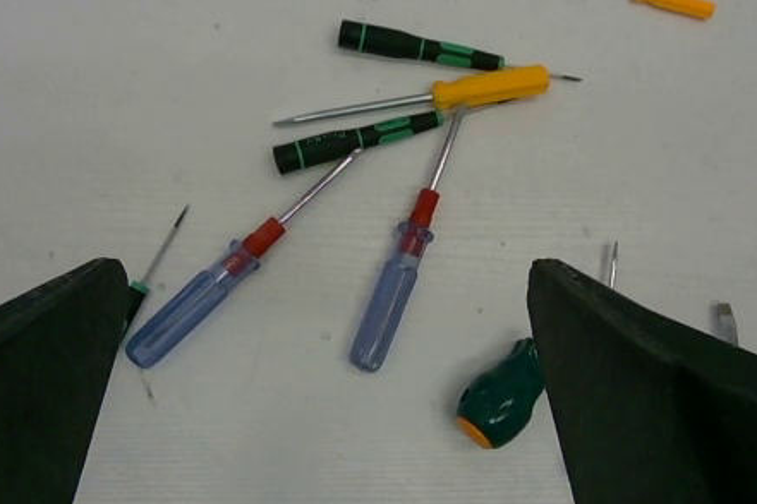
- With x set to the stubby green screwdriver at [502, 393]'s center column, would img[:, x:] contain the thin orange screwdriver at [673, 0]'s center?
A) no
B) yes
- B)
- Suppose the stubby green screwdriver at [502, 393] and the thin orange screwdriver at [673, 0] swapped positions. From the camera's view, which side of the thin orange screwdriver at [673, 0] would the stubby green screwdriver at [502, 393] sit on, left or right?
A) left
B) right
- B)
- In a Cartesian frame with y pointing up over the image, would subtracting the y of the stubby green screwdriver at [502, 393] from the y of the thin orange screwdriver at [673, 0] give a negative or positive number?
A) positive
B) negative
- A)
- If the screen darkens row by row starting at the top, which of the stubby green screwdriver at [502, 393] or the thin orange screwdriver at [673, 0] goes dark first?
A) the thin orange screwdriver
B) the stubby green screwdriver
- A)
